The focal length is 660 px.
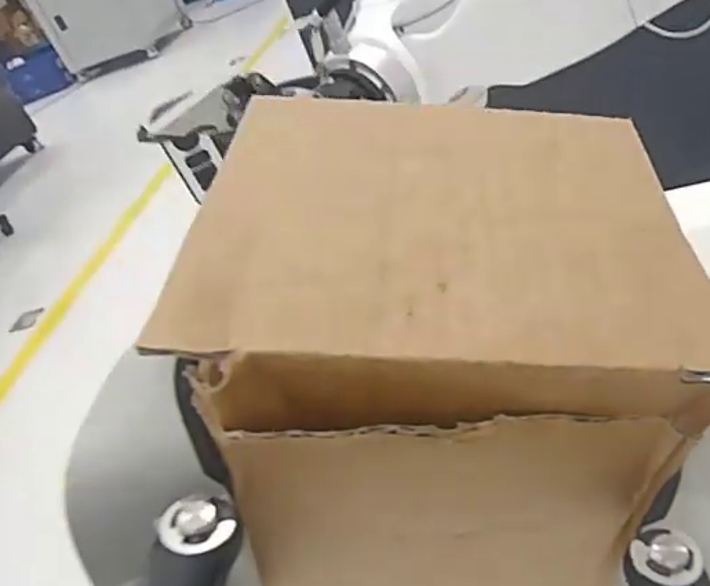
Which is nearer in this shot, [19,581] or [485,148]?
[485,148]

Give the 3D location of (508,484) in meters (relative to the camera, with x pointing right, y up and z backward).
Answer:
(0.024, -0.029, -0.098)

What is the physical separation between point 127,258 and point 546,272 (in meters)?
2.823

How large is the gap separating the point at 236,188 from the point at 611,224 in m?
0.066

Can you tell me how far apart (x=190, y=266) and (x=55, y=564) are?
168.0cm

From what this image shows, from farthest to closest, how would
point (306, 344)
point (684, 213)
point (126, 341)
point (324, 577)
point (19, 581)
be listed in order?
point (126, 341) > point (19, 581) > point (684, 213) > point (324, 577) > point (306, 344)

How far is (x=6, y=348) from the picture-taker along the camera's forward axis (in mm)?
2506

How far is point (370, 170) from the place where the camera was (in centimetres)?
12.5

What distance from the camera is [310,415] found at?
0.096 meters

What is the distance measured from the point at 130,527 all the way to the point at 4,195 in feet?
15.026

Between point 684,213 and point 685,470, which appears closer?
point 685,470

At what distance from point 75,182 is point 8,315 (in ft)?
4.327

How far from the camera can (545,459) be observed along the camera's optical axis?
0.094 meters

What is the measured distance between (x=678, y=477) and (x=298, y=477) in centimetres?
5.8

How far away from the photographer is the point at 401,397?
0.092m

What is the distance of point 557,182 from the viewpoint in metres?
0.121

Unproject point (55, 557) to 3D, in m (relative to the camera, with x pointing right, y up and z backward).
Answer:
(-0.701, -0.613, -1.531)

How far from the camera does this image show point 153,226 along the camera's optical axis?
115.75 inches

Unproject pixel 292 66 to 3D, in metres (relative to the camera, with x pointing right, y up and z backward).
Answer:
(-0.348, 1.296, -4.077)

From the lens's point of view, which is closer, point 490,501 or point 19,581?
point 490,501

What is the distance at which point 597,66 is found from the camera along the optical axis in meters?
1.129

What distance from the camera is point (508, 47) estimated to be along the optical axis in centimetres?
44.4

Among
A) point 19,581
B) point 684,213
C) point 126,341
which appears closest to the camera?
point 684,213
